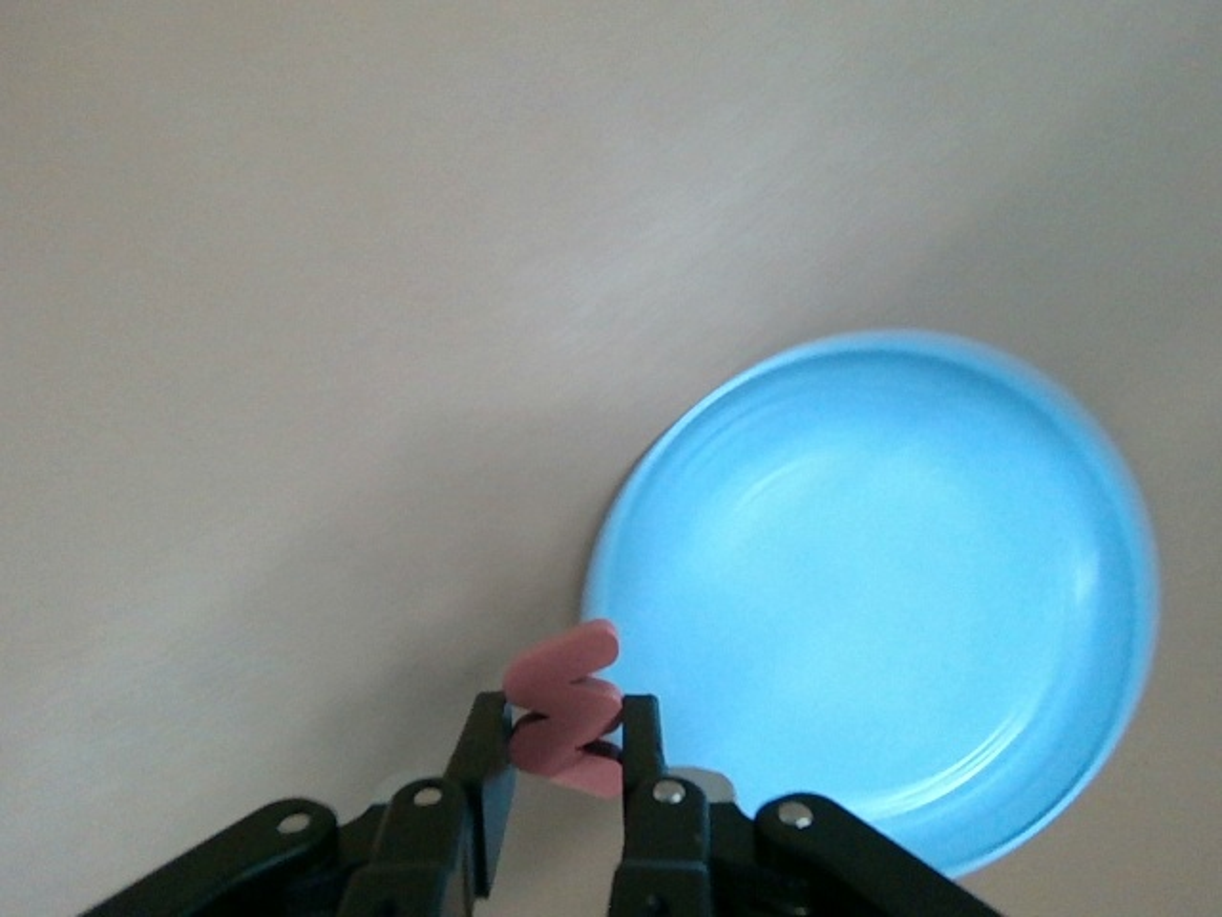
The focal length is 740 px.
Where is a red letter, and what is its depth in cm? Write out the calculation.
Pixel: (566, 703)
Endpoints: (557, 637), (572, 787)
Size in the image = √((572 − 557)² + (787 − 637)²) = 151 px
Physical size ≈ 3.2 cm
Distance = focal length × physical size / size in the image = 740 × 3.2 / 151 = 15.7 cm
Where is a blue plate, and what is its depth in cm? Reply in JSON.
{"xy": [919, 553], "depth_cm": 27.5}
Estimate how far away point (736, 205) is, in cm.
26.9
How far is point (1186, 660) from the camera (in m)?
0.29
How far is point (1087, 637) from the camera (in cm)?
27.0
